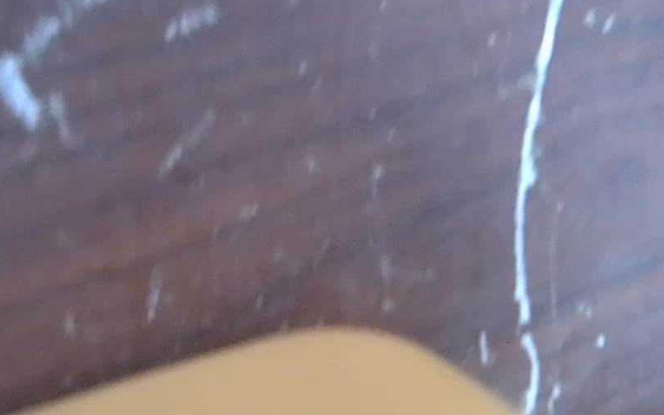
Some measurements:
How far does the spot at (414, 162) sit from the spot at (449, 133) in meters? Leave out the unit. 0.008
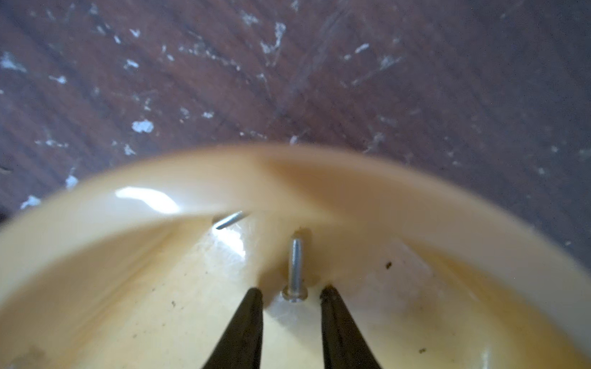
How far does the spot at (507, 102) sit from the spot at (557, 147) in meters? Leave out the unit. 0.025
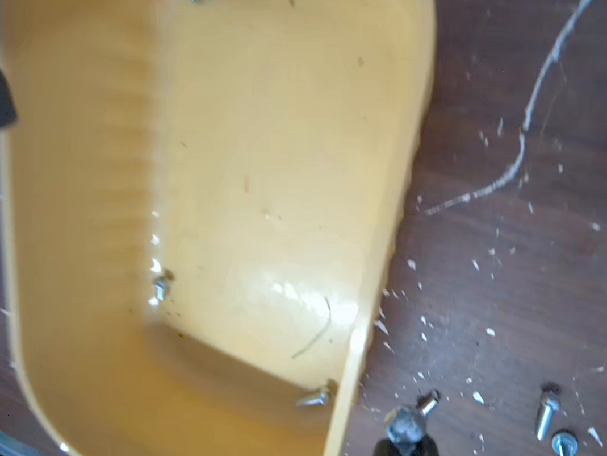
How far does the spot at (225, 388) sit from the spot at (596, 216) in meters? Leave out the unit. 0.221
